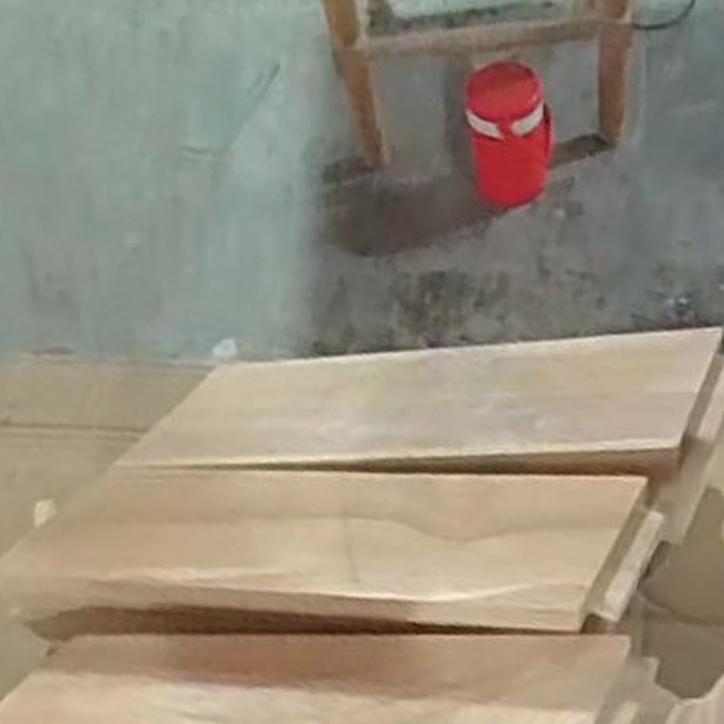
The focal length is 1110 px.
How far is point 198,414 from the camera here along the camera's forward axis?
1.901 feet

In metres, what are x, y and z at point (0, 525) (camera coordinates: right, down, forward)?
(-0.211, 0.093, 0.701)

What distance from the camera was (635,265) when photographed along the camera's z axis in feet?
5.134

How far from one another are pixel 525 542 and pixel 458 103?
125.2 centimetres

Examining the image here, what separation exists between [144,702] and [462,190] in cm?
128.1

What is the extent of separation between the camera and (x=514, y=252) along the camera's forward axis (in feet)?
5.229

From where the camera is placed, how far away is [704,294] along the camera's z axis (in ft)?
5.071

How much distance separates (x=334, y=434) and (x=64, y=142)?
152.1cm

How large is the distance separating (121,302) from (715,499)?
1.307m

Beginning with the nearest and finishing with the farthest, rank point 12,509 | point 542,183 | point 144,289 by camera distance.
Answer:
point 12,509, point 542,183, point 144,289

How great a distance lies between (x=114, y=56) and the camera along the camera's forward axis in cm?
208.0

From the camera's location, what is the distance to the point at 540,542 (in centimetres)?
50.8

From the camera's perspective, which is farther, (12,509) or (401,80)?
(401,80)

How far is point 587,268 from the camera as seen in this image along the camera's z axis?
1.634 meters

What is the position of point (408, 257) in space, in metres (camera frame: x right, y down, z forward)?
(0.071, -0.159, 1.673)

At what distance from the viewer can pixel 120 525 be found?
1.815 feet

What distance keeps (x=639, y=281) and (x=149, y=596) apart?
1124 mm

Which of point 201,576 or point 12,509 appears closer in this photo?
point 201,576

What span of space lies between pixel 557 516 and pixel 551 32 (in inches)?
46.46

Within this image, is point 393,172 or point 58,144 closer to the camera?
point 393,172

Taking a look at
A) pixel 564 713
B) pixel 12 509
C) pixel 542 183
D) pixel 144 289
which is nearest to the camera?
pixel 564 713

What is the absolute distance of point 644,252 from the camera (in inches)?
62.35

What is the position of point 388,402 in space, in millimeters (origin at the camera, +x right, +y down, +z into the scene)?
(14, 19, 560)
